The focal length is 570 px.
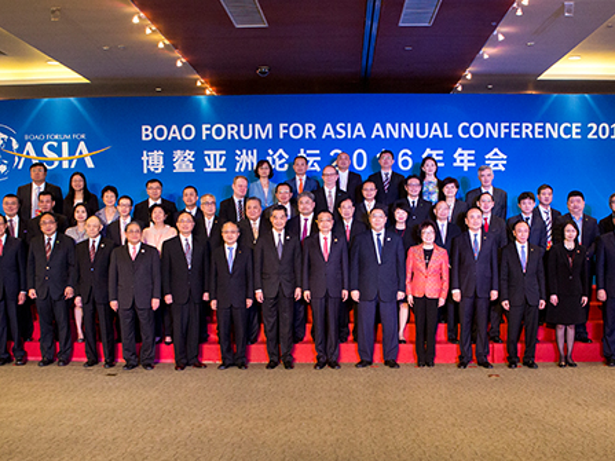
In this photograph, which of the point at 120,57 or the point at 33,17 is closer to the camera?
the point at 33,17

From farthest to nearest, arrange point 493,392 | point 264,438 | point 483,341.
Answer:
point 483,341 → point 493,392 → point 264,438

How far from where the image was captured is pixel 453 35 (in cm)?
569

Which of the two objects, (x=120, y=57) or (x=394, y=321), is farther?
(x=120, y=57)

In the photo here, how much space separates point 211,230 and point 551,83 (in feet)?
16.0

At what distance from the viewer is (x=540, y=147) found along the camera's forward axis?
7181 mm

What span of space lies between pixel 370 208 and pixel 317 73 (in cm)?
216

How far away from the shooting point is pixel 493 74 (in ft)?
23.8

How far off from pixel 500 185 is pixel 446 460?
15.5 ft

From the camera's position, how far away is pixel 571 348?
528 cm

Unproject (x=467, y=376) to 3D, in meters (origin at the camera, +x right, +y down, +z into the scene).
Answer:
(1.40, 1.28, 4.96)

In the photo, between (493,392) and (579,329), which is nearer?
(493,392)

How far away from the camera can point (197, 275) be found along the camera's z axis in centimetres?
545

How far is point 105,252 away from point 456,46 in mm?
4163

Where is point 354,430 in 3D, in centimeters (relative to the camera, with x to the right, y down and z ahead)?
(31, 129, 370)

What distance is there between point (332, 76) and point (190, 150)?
2037mm

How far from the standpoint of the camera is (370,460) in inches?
127

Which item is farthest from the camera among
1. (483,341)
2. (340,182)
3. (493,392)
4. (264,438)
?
(340,182)

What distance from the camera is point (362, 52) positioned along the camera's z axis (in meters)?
6.32

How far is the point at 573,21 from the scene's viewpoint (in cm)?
548

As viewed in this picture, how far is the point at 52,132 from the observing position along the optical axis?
24.9 feet

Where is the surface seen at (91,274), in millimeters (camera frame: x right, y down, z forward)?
(-2061, 422, 5580)

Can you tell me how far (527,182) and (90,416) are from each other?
5.67 metres
